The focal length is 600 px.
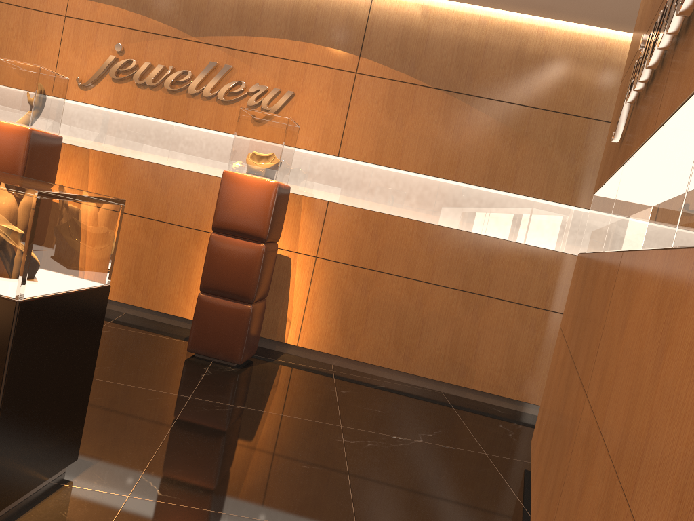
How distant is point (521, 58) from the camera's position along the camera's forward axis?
16.8ft

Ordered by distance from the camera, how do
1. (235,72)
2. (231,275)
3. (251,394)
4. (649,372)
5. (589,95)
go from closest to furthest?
(649,372)
(251,394)
(231,275)
(589,95)
(235,72)

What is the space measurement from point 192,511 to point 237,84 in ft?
12.9

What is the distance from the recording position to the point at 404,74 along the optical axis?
5243 mm

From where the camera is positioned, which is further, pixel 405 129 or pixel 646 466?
pixel 405 129

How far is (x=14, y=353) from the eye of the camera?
2.04 metres

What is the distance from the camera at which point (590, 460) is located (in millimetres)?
1694

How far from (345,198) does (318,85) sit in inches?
40.6

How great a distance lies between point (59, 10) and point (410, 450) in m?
5.00

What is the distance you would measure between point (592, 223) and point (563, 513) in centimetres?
208

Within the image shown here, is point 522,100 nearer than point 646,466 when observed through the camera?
No

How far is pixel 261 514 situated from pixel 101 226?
1.42 meters

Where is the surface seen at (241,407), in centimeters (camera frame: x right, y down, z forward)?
(-68, 95, 391)

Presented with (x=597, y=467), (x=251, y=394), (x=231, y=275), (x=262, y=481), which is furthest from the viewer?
(x=231, y=275)

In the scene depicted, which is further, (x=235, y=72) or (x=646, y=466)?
(x=235, y=72)

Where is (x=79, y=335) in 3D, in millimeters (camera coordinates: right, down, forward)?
(-1083, 303, 2435)

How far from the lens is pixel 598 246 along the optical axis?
292cm

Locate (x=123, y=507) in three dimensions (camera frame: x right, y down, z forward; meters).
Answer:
(-0.92, 1.01, 2.47)

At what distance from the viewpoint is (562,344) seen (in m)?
3.55

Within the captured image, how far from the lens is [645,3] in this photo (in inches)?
141

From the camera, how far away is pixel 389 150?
5294 millimetres

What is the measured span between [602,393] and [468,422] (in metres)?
3.03

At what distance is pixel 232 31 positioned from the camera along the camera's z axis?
5.41 meters
